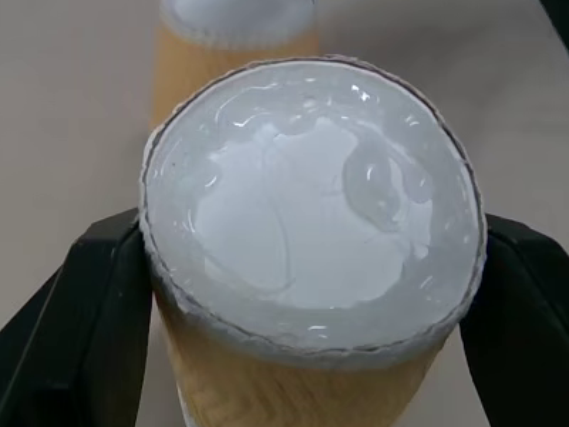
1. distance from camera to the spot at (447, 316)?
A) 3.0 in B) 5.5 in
A)
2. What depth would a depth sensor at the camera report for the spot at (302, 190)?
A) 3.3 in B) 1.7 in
A)
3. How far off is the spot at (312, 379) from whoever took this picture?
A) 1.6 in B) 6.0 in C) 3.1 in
C)
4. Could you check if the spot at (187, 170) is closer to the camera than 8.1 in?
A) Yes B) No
A)
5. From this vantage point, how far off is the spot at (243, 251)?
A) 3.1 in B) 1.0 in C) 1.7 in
A)
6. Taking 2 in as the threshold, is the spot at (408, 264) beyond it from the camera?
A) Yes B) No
A)
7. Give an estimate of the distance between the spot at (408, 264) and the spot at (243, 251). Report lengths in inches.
0.9 in.
